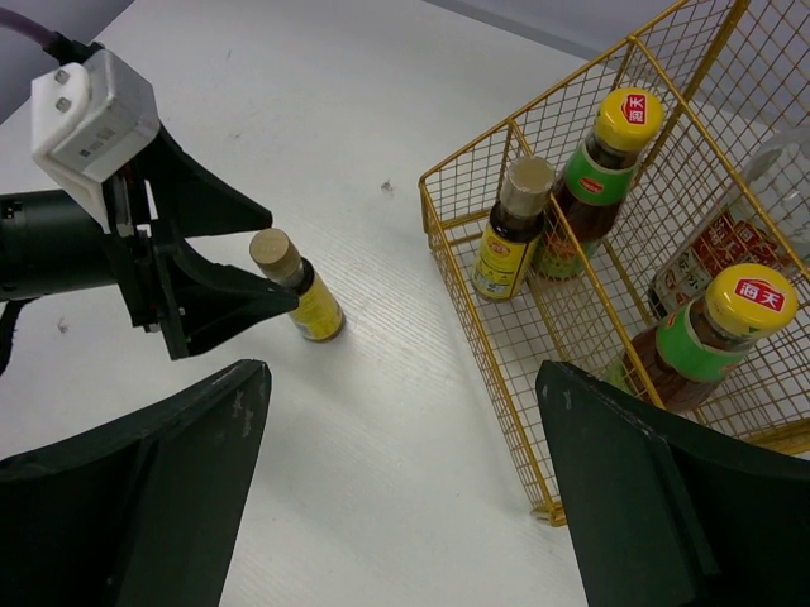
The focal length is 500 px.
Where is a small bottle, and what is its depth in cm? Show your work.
Location: (513, 228)
Edges: (489, 219), (538, 236)
Size in the image = √((538 - 489)² + (236 - 219)²) = 52 px
Actual size ≈ 3.4 cm
Depth = focal length · actual size / size in the image = 500 · 3.4 / 52 = 32.7 cm
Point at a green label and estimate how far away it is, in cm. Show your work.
Location: (600, 186)
Edges: (567, 164), (626, 193)
Size in the image = √((626 - 567)² + (193 - 164)²) = 66 px
Actual size ≈ 3.9 cm
Depth = focal length · actual size / size in the image = 500 · 3.9 / 66 = 29.5 cm
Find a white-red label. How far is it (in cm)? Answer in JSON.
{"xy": [752, 290], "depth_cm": 21.0}
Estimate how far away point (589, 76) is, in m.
0.551
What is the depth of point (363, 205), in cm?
51.4
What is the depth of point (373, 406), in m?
0.434
